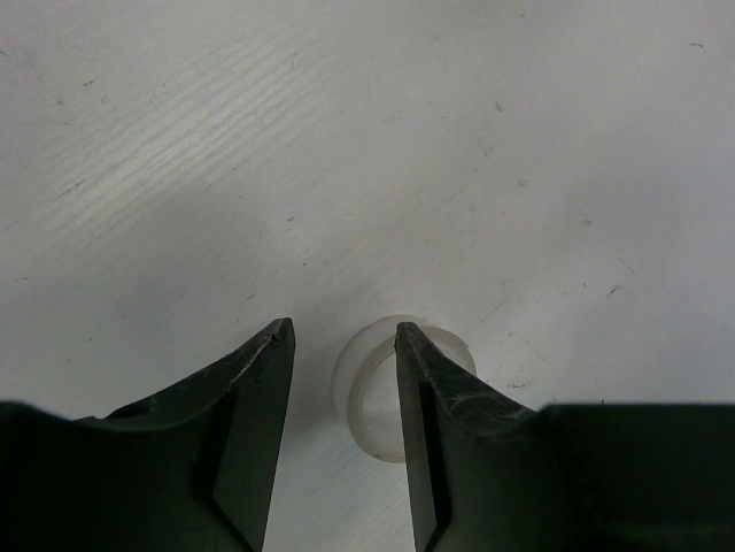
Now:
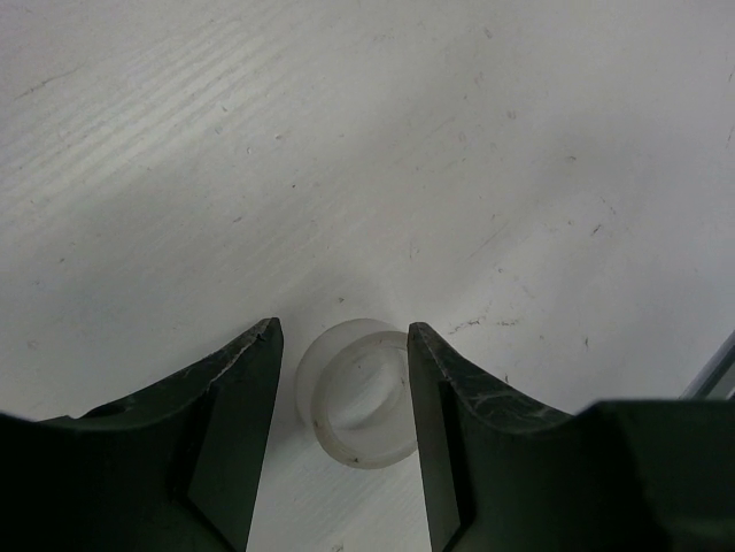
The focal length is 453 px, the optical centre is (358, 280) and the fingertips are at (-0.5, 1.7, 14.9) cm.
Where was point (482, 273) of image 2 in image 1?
[492, 337]
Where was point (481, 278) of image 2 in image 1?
[491, 343]
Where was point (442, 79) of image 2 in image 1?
[452, 154]
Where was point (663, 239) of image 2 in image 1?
[688, 297]
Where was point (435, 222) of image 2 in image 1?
[444, 291]
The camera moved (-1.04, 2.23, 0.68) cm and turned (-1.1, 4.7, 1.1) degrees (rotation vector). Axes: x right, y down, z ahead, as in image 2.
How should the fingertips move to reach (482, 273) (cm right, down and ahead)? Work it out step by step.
Match in image 1: (492, 337)
Lens distortion: small
Corrected for the turn = (492, 337) rotated by (1.1, -4.7, -1.1) degrees = (453, 325)
Parallax in y = 325 - 273 = 52 px
Pixels from centre = 325 - 280 = 45 px
Depth = (focal length * move down - pixels from centre * move ahead) / parallax = (453 * 2.23 - 45 * 0.68) / 52 = (1010.19 - 30.6) / 52 = 979.59 / 52 = 18.8 cm
Right of the camera = (x - centre x) * depth / focal length = (482 - 358) * 18.8 / 453 = 5.1 cm
Down from the camera = (y - centre y) * depth / focal length = (273 - 280) * 18.8 / 453 = -0.3 cm
From the fingertips = (right, down, depth) - fingertips = (5.1, -0.3, 18.8) - (-0.5, 1.7, 14.9) = (5.6, -2.0, 3.9) cm
Between the fingers? no
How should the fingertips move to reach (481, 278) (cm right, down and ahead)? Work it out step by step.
Match in image 1: (491, 343)
Lens distortion: small
Corrected for the turn = (491, 343) rotated by (1.1, -4.7, -1.1) degrees = (452, 331)
Parallax in y = 331 - 278 = 53 px
Pixels from centre = 331 - 280 = 51 px
Depth = (focal length * move down - pixels from centre * move ahead) / parallax = (453 * 2.23 - 51 * 0.68) / 53 = (1010.19 - 34.68) / 53 = 975.51 / 53 = 18.4 cm
Right of the camera = (x - centre x) * depth / focal length = (481 - 358) * 18.4 / 453 = 5.0 cm
Down from the camera = (y - centre y) * depth / focal length = (278 - 280) * 18.4 / 453 = -0.1 cm
From the fingertips = (right, down, depth) - fingertips = (5.0, -0.1, 18.4) - (-0.5, 1.7, 14.9) = (5.5, -1.8, 3.5) cm
Between the fingers? no
